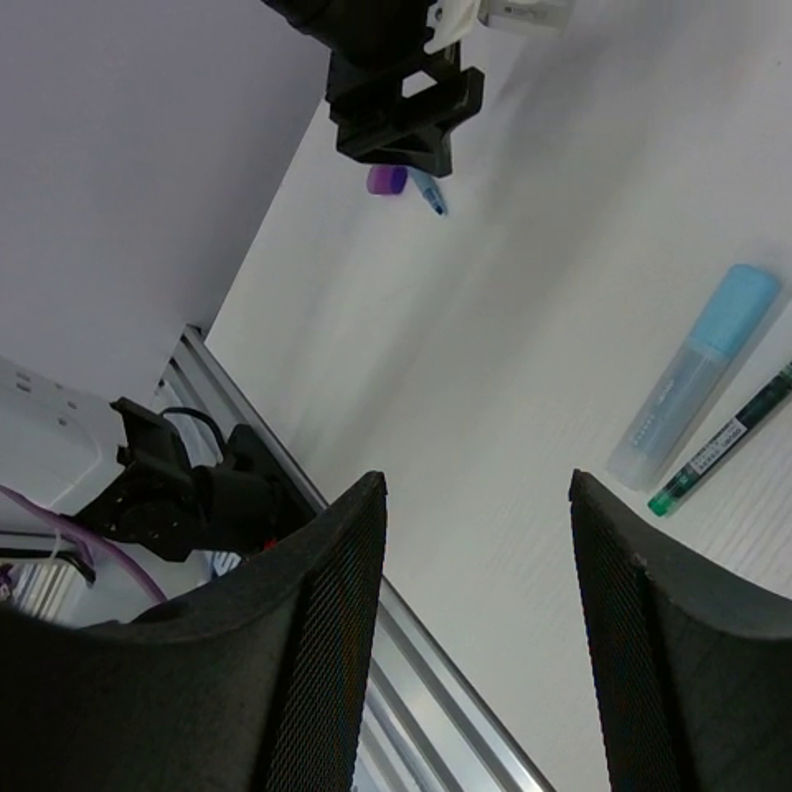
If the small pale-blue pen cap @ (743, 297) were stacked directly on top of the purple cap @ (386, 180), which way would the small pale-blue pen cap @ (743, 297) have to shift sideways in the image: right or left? left
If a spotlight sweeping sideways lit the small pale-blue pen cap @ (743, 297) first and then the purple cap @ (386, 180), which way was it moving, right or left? left
